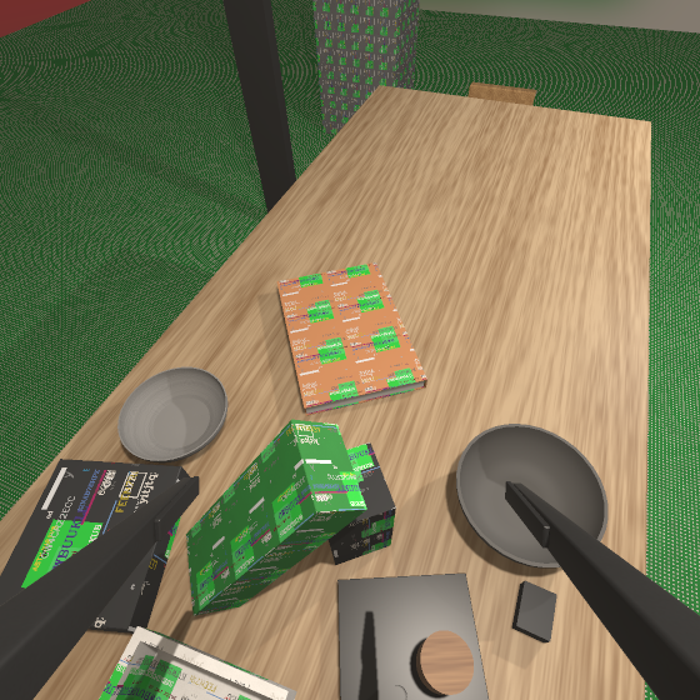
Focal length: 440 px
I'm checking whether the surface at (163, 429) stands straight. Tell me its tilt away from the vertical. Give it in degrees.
90
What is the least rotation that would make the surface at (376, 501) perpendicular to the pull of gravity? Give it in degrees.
0
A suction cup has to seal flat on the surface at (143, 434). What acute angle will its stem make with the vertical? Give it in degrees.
30
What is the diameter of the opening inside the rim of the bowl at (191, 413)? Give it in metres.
0.109
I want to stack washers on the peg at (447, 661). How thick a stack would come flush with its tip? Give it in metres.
0.037
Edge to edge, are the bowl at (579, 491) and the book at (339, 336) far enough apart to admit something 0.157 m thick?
No.
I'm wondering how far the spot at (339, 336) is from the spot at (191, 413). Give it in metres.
0.189
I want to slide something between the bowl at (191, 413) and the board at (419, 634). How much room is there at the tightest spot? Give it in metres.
0.180
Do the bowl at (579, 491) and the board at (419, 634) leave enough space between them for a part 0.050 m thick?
No.
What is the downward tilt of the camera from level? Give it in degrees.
52
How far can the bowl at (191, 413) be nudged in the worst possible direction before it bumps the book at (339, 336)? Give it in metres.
0.078
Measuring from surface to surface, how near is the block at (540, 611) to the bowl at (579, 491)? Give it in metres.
0.014
